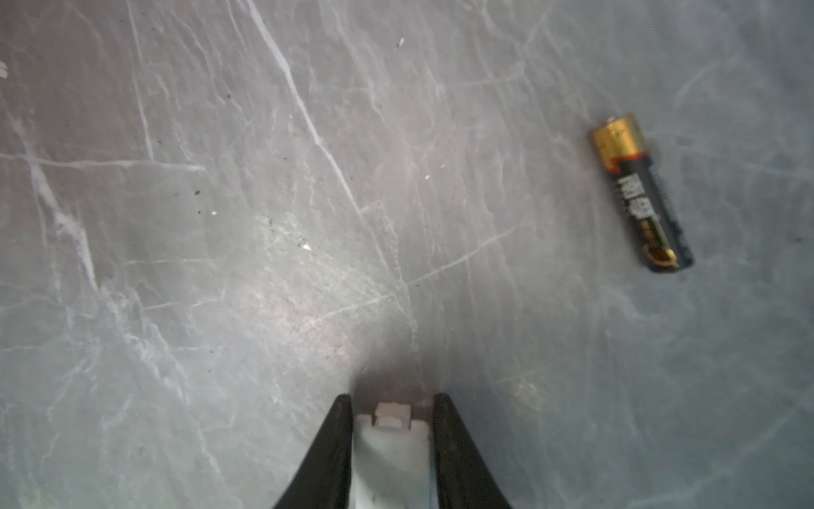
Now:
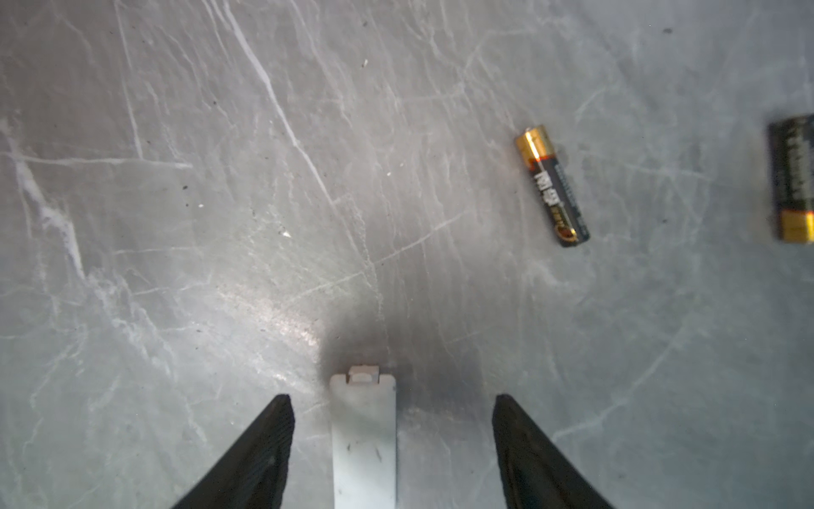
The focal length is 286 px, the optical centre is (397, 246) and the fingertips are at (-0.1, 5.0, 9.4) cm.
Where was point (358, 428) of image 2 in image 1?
[385, 479]
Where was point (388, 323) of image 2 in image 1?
[423, 355]
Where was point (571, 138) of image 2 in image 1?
[667, 129]
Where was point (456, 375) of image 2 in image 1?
[505, 421]
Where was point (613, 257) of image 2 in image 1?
[721, 286]
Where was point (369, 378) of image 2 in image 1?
[399, 424]
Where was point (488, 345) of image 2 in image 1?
[546, 388]
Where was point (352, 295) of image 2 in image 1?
[381, 320]
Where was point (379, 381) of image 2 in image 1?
[411, 427]
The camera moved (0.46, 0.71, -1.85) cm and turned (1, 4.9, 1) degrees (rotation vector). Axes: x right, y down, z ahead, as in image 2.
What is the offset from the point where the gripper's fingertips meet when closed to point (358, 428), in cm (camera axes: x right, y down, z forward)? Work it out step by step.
Same point in image 1: (385, 479)
Lens distortion: small
With the camera's turn undone = (385, 479) rotated by (-1, -4.9, -1) degrees = (364, 489)
Parallax in y = 489 - 428 = 61 px
Pixels from centre = 489 - 246 = 243 px
Depth = (focal length × move down - pixels from centre × move ahead) / parallax = (286 × 0.71 - 243 × (-1.85)) / 61 = (203.06 - (-449.55)) / 61 = 652.61 / 61 = 10.7 cm
Right of the camera ≈ -1.5 cm
Down from the camera ≈ 6.4 cm
Offset = (right, down, depth) - fingertips = (-1.5, 6.4, 10.7) - (-0.1, 5.0, 9.4) = (-1.4, 1.4, 1.3) cm
Would the fingertips close on that exact spot? maybe
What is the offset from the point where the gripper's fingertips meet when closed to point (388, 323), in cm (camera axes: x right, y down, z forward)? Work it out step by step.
Same point in image 1: (423, 355)
Lens distortion: small
With the camera's turn undone = (423, 355) rotated by (-1, -4.9, -1) degrees = (401, 360)
Parallax in y = 360 - 323 = 37 px
Pixels from centre = 360 - 246 = 114 px
Depth = (focal length × move down - pixels from centre × move ahead) / parallax = (286 × 0.71 - 114 × (-1.85)) / 37 = (203.06 - (-210.9)) / 37 = 413.96 / 37 = 11.2 cm
Right of the camera ≈ -0.3 cm
Down from the camera ≈ 2.8 cm
Offset = (right, down, depth) - fingertips = (-0.3, 2.8, 11.2) - (-0.1, 5.0, 9.4) = (-0.2, -2.2, 1.8) cm
Would the fingertips close on that exact spot? no
